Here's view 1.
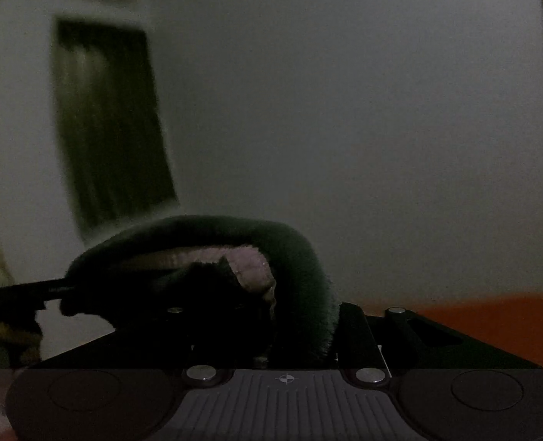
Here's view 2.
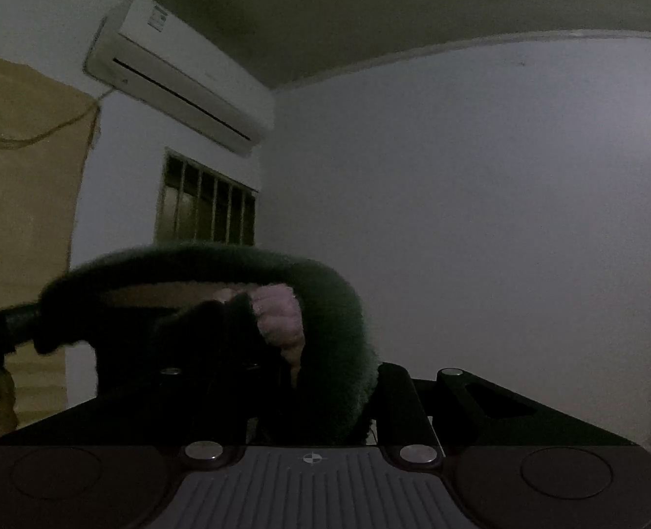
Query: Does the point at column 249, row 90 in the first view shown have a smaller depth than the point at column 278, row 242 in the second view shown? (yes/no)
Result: Yes
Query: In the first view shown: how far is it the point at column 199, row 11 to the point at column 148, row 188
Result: 83.0 cm
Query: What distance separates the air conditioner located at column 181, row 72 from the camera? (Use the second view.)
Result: 89.1 cm
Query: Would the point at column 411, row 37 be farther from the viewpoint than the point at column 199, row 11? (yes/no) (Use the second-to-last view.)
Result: No
